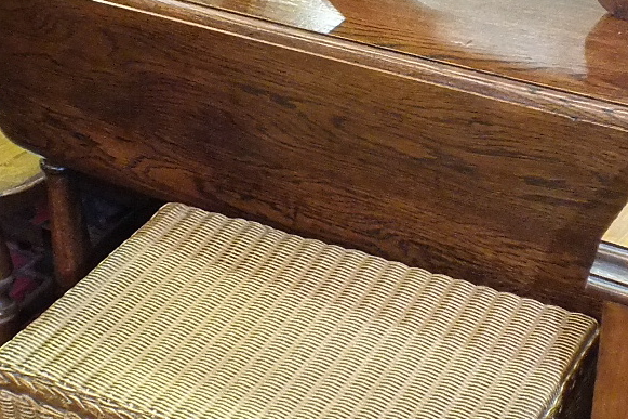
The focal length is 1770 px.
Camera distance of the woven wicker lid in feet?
5.2ft
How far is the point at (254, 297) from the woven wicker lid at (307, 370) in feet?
0.4ft
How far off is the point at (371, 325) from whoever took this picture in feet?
5.3ft
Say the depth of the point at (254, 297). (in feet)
5.5ft
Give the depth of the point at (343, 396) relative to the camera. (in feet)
5.1ft
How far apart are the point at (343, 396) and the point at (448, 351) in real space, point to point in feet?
0.4ft
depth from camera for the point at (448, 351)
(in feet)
5.2ft
